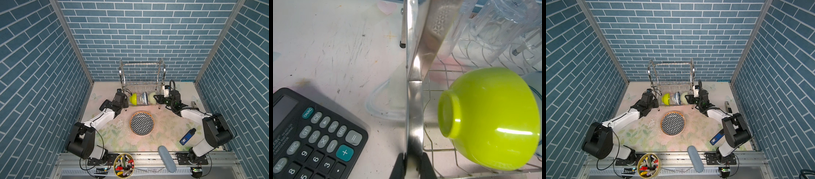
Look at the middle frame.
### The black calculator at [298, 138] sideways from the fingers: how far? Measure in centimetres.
Maybe 16.1 centimetres to the left.

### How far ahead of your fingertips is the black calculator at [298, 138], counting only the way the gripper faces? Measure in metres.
0.067 metres along the approach axis.

